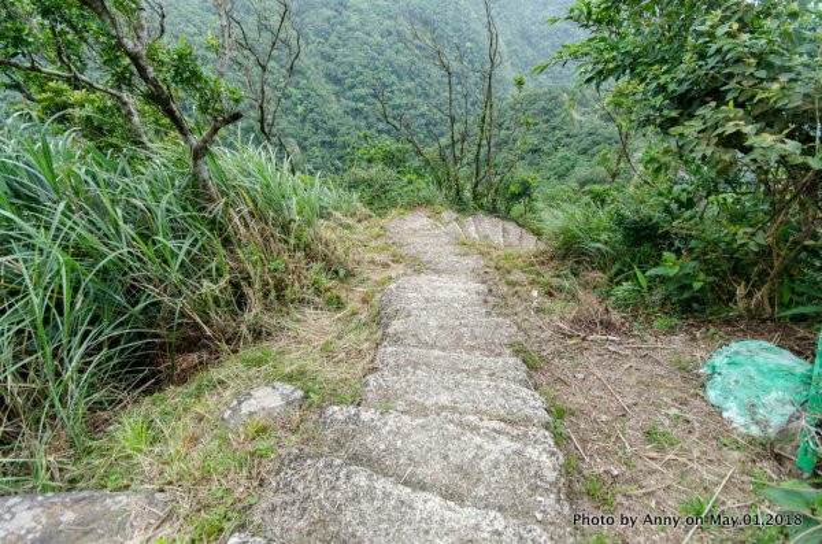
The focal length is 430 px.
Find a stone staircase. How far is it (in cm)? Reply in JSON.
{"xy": [432, 421], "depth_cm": 205.1}
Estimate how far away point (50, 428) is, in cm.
208.8
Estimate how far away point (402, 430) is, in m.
2.000
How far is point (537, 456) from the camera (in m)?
1.868
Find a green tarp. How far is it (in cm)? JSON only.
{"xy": [756, 385], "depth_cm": 218.1}
